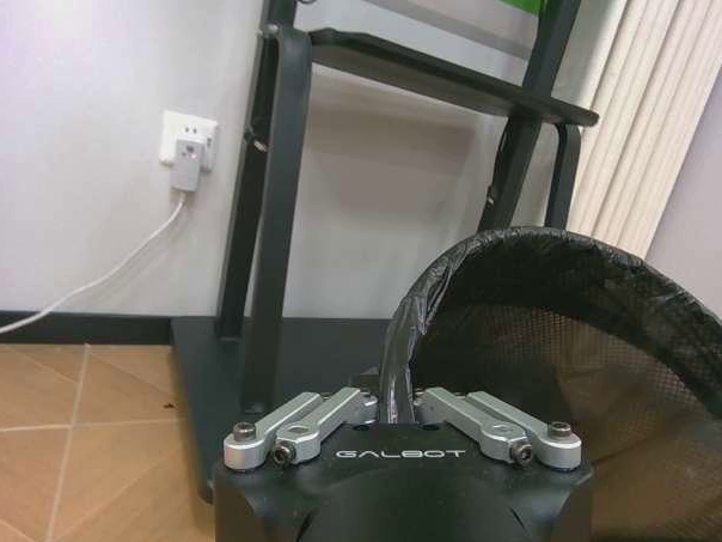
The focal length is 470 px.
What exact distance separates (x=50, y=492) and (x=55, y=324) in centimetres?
36.0

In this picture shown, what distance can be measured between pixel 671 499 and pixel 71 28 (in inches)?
35.01

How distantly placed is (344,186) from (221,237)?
0.866 ft

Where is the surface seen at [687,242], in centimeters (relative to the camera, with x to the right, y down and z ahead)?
(78.3, -6.9, 111.7)

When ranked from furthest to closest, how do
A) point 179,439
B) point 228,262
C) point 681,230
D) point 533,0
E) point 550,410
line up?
1. point 681,230
2. point 533,0
3. point 228,262
4. point 179,439
5. point 550,410

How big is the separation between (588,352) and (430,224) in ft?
2.65

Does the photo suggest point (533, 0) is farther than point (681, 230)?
No

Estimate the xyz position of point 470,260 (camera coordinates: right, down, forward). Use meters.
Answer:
(0.056, -0.005, 0.240)

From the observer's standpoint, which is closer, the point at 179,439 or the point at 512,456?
the point at 512,456

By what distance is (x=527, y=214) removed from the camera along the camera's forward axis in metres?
1.05

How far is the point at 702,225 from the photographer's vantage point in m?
1.09

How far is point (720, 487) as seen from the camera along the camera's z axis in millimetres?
241

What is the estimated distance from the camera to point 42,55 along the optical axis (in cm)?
69.6

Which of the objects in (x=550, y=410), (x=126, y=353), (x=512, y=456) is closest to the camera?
(x=512, y=456)

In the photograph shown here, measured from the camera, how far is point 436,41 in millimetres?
923

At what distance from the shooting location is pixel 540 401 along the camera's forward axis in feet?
0.94

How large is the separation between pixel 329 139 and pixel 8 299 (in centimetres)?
62.9

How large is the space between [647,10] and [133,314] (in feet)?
3.77

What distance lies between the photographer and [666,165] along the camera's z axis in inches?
42.57

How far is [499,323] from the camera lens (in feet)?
0.92

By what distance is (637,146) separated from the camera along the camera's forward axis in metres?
1.03

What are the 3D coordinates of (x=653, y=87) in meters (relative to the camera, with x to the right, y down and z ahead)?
(0.619, -0.387, 0.989)

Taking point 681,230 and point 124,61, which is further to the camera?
point 681,230
